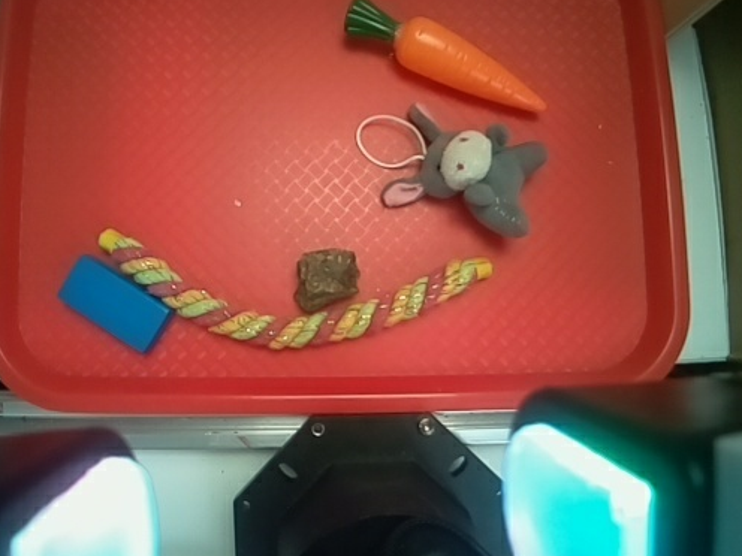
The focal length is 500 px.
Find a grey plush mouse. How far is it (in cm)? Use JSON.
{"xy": [477, 172], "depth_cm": 25.8}
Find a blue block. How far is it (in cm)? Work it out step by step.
Location: (115, 305)
Opposite edges: (69, 275), (161, 334)
Apparent span = √((161 − 69)² + (334 − 275)²) = 109 px
Real span ≈ 6.3 cm
Depth = focal length × real span ÷ apparent span = 500 × 6.3 ÷ 109 = 28.9 cm
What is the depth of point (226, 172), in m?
0.290
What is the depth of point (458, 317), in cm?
29.0
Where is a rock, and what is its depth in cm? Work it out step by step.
Location: (326, 281)
Opposite edges: (298, 280), (358, 280)
Apparent span = 358 − 298 = 60 px
Real span ≈ 3.3 cm
Depth = focal length × real span ÷ apparent span = 500 × 3.3 ÷ 60 = 27.5 cm
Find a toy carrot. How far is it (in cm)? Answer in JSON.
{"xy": [454, 57], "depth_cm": 27.4}
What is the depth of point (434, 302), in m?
0.276
